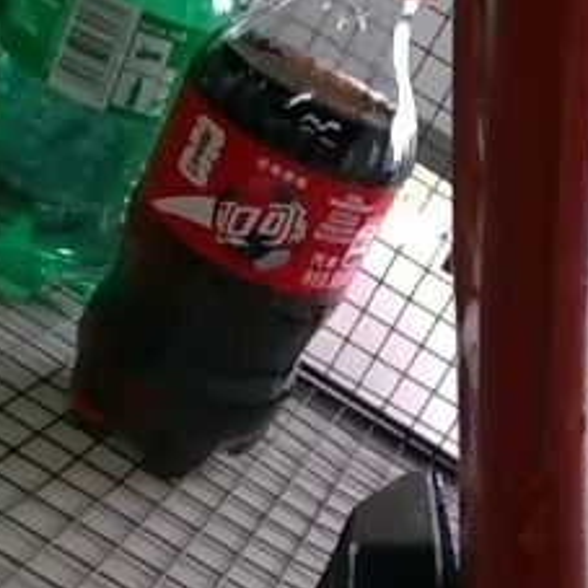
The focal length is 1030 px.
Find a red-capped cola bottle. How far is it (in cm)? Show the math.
Position in the image: (244, 187)
Opposite edges: (166, 121), (374, 233)
Size in the image = √((374 − 166)² + (233 − 121)²) = 236 px
Actual size ≈ 5.6 cm
Depth = focal length × actual size / size in the image = 1030 × 5.6 / 236 = 24.4 cm
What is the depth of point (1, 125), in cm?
29.4
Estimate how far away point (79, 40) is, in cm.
27.5
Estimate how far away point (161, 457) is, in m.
0.270
